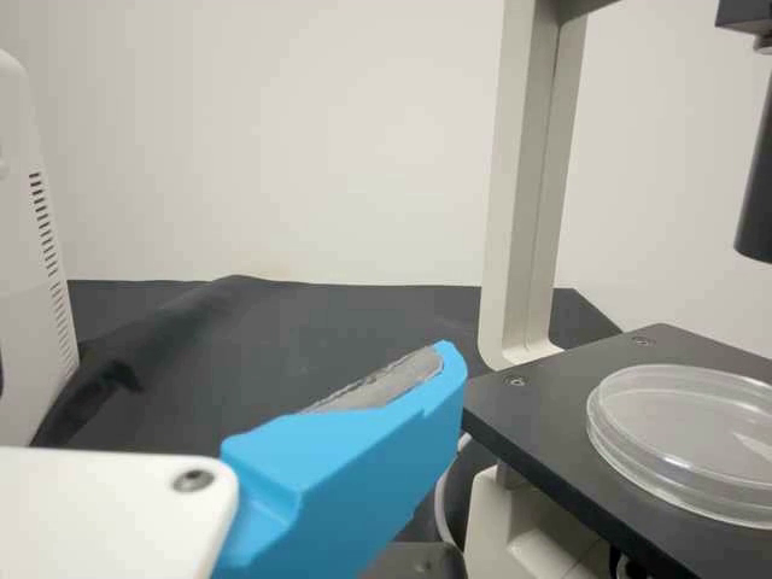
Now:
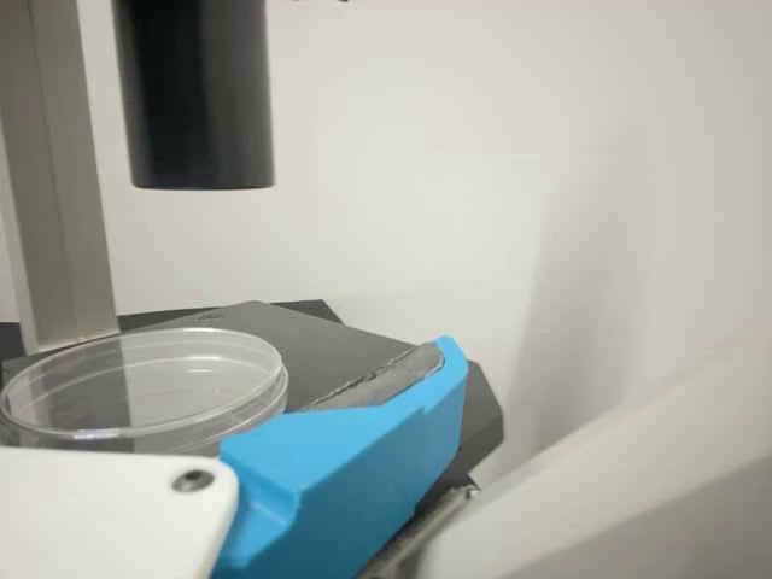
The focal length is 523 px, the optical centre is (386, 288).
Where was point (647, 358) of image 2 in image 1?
out of view
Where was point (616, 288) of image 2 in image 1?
out of view
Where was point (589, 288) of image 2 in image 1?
out of view
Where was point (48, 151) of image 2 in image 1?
[533, 229]
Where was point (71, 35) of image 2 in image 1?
[569, 136]
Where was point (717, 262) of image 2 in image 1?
out of view
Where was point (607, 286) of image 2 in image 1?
out of view
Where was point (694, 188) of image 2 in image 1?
out of view
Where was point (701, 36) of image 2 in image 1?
out of view
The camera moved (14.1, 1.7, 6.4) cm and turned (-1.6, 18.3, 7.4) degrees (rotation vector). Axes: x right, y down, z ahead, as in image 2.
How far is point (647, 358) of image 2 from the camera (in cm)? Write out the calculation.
Match in image 1: out of view, so can't triangulate
Depth by eye: about 27.7 cm
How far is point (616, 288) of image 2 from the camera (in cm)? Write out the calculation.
Match in image 1: out of view, so can't triangulate
Depth by eye: about 29.0 cm
